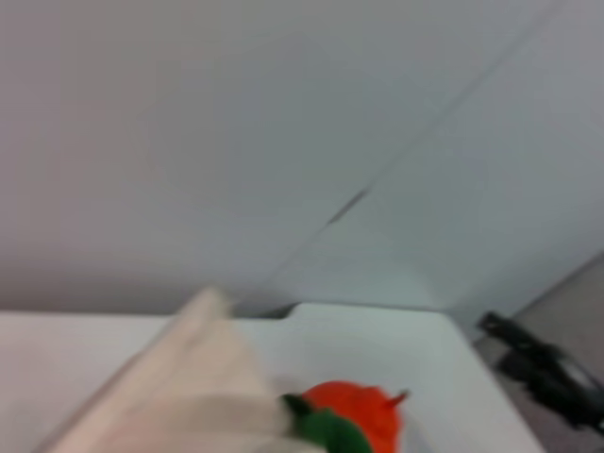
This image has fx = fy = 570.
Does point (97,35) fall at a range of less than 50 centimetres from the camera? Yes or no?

Yes

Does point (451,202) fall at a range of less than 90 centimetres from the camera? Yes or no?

Yes

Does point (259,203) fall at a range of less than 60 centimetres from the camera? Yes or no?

Yes

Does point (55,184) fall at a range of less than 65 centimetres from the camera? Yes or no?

Yes

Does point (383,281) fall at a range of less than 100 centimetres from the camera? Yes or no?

Yes

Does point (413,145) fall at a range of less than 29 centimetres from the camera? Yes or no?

No

